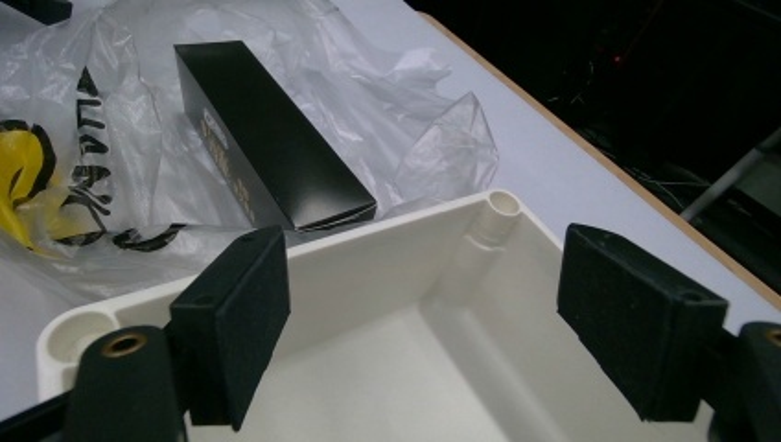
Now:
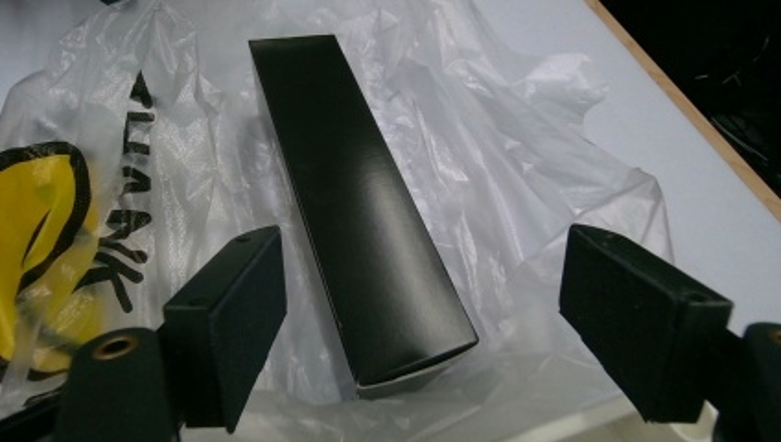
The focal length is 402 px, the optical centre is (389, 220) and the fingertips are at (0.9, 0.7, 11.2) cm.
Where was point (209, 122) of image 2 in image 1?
[151, 98]
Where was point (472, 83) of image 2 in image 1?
[354, 75]
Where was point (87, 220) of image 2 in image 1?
[55, 174]
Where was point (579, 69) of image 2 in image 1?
[430, 57]
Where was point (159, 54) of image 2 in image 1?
[101, 52]
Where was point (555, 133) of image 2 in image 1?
[418, 97]
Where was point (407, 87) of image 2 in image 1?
[306, 83]
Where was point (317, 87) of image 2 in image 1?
[236, 71]
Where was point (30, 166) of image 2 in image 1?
out of view
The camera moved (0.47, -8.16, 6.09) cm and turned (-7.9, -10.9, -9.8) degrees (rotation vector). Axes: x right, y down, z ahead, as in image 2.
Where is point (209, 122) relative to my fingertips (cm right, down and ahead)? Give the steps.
In image 1: (151, 98)
Lens distortion: small
With the camera's turn undone = (151, 98) rotated by (7.9, 10.9, 9.8) degrees = (262, 16)
Parallax in y = 16 - 122 = -106 px
Pixels from centre = 16 - 220 = -204 px
Depth = (focal length * move down - pixels from centre * move ahead) / parallax = (402 * (-8.16) - (-204) * 6.09) / (-106) = (-3280.32 - (-1242.36)) / (-106) = -2037.96 / (-106) = 19.2 cm
Right of the camera = (x - centre x) * depth / focal length = (209 - 389) * 19.2 / 402 = -8.6 cm
Down from the camera = (y - centre y) * depth / focal length = (122 - 220) * 19.2 / 402 = -4.7 cm
From the fingertips = (right, down, depth) - fingertips = (-8.6, -4.7, 19.2) - (0.9, 0.7, 11.2) = (-9.5, -5.4, 8.0) cm
Between the fingers? no
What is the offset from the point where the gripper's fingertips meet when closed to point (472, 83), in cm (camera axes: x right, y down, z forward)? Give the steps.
In image 1: (354, 75)
Lens distortion: small
With the camera's turn undone = (354, 75) rotated by (7.9, 10.9, 9.8) degrees = (463, 10)
Parallax in y = 10 - 83 = -73 px
Pixels from centre = 10 - 220 = -210 px
Depth = (focal length * move down - pixels from centre * move ahead) / parallax = (402 * (-8.16) - (-210) * 6.09) / (-73) = (-3280.32 - (-1278.9)) / (-73) = -2001.42 / (-73) = 27.4 cm
Right of the camera = (x - centre x) * depth / focal length = (472 - 389) * 27.4 / 402 = 5.7 cm
Down from the camera = (y - centre y) * depth / focal length = (83 - 220) * 27.4 / 402 = -9.3 cm
From the fingertips = (right, down, depth) - fingertips = (5.7, -9.3, 27.4) - (0.9, 0.7, 11.2) = (4.8, -10.0, 16.2) cm
Between the fingers? no
